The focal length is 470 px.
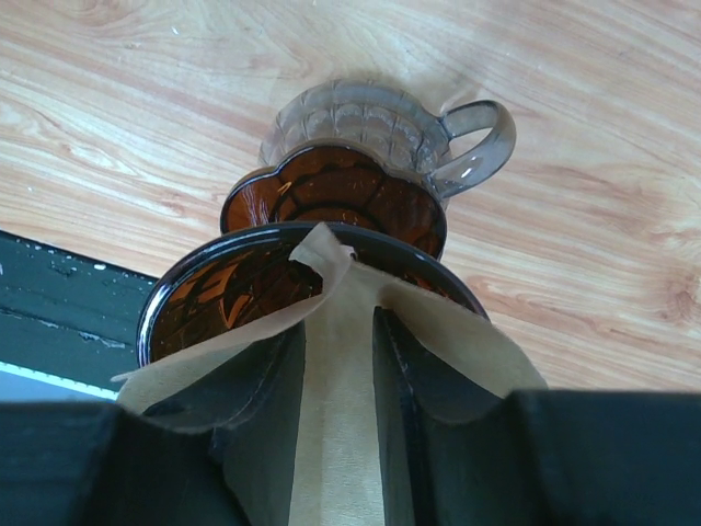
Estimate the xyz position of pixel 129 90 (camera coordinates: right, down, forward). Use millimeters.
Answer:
(-124, -97, 259)

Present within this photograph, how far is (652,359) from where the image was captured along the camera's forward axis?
14.11 inches

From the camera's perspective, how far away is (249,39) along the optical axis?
0.807 feet

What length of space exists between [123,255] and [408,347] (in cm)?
27.0

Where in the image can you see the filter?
[338,439]

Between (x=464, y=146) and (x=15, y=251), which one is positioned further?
(x=15, y=251)

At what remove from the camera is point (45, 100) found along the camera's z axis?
0.860 feet

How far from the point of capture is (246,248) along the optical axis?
4.95 inches

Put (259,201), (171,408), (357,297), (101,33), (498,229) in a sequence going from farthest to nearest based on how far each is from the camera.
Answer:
(498,229), (101,33), (259,201), (357,297), (171,408)

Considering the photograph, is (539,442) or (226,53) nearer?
(539,442)

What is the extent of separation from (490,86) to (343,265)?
180 millimetres

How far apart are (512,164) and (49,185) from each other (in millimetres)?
286

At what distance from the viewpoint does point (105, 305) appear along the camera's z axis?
333mm

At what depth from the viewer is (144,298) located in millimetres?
330

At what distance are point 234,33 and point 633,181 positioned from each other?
9.66 inches

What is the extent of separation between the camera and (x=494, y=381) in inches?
4.57

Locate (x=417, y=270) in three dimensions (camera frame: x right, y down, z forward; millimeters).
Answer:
(19, 2, 132)

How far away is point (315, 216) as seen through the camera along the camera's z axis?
178 millimetres

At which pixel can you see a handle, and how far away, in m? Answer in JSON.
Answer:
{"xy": [504, 137], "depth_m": 0.195}
